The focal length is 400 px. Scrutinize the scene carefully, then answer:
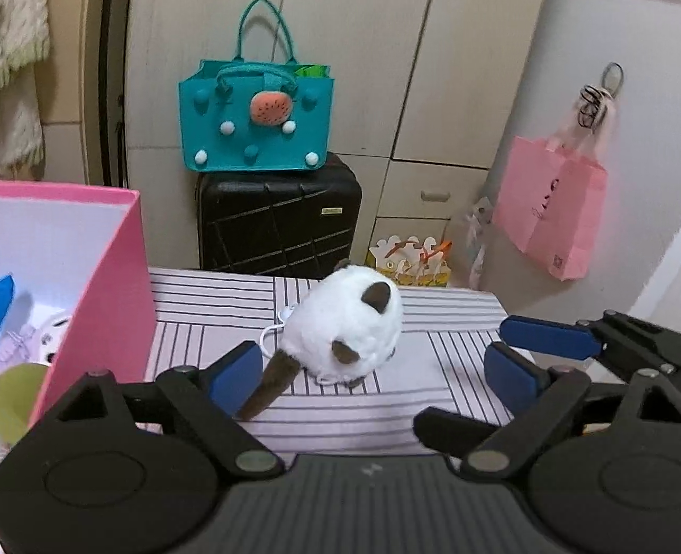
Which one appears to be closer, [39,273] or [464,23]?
[39,273]

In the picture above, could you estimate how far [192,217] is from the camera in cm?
101.3

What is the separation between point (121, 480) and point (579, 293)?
954 mm

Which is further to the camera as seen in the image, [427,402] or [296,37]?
[296,37]

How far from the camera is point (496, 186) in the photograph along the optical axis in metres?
1.115

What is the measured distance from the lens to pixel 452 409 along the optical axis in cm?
26.9

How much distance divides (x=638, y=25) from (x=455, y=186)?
73.6 centimetres

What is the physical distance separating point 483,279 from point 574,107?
616 mm

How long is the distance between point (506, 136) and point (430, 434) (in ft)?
3.808

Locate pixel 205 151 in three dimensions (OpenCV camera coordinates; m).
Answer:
(-0.274, -0.245, 0.728)

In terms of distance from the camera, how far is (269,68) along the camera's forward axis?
0.554 meters

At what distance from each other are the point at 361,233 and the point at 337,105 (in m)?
0.412

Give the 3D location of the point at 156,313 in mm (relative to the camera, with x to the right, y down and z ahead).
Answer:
(-146, 30, 289)

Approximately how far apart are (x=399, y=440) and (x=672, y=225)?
0.687m

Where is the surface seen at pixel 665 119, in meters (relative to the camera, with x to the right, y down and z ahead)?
(0.636, -0.303, 0.531)

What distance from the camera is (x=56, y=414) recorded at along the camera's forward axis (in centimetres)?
7.0

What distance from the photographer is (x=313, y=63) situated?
32.79 inches

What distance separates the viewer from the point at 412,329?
0.329 meters

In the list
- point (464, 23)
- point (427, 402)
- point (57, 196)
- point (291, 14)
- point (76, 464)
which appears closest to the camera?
point (76, 464)

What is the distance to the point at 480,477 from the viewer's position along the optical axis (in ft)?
0.177

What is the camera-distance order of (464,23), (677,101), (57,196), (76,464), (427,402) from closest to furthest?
(76,464)
(57,196)
(427,402)
(677,101)
(464,23)

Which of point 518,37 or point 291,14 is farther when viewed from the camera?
point 518,37

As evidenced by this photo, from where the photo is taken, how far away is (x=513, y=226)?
93.3 centimetres
